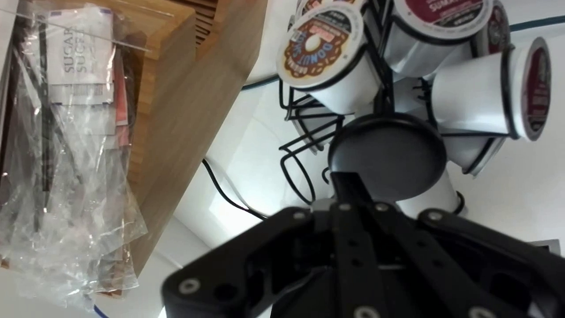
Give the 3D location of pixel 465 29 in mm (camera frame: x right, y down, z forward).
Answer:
(92, -66, 165)

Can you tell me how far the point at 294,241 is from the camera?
0.115m

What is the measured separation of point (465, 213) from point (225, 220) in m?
0.586

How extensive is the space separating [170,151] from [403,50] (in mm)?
182

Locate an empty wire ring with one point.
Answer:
[300, 178]

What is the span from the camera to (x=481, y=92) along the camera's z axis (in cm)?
16.4

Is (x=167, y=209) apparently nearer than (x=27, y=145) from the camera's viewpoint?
No

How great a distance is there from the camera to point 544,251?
0.101 meters

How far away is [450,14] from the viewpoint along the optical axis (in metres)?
0.167

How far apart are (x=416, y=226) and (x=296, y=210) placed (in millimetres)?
44

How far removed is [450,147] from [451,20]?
8.2 centimetres

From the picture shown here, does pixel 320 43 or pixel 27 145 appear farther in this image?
pixel 27 145

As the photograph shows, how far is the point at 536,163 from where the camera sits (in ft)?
1.843

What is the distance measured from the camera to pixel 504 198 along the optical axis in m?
0.631

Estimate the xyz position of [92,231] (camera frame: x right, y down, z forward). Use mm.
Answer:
(-129, 48, 218)

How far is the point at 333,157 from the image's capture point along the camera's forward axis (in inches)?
7.77

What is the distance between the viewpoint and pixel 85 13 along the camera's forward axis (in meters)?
0.223

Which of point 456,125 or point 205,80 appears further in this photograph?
point 205,80
